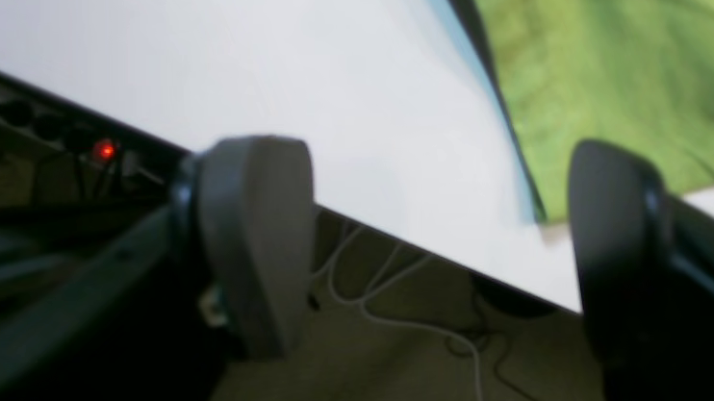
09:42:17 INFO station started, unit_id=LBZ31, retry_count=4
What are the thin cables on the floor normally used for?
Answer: Cables like these normally carry power or data between devices.
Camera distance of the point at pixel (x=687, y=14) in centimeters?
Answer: The depth of the point at pixel (x=687, y=14) is 15.9 cm.
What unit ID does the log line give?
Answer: LBZ31
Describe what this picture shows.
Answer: Two dark, blurry gripper fingers are held over the edge of a white table with a piece of green fabric on it, and pale and dark cables lie on the floor below.
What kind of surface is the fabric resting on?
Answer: It is resting on a flat, white tabletop.
